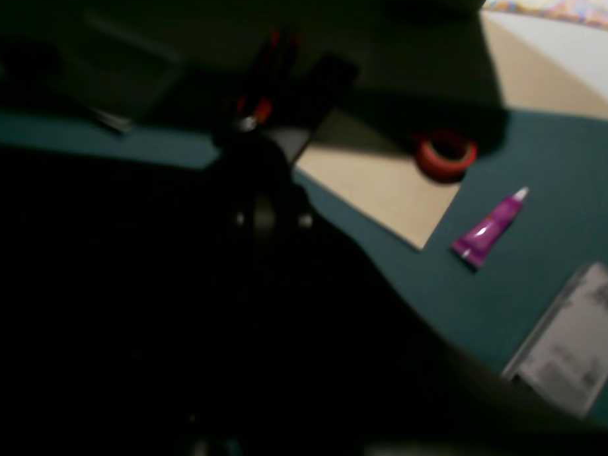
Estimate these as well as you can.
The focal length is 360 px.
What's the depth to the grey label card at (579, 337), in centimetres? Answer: 24.4 centimetres
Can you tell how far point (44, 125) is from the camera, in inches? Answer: 11.6 inches
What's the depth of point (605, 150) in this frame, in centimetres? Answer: 35.2 centimetres
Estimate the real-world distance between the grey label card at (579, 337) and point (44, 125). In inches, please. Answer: 17.0 inches
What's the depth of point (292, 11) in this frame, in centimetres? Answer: 39.4 centimetres
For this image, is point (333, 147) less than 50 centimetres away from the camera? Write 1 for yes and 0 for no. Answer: 1
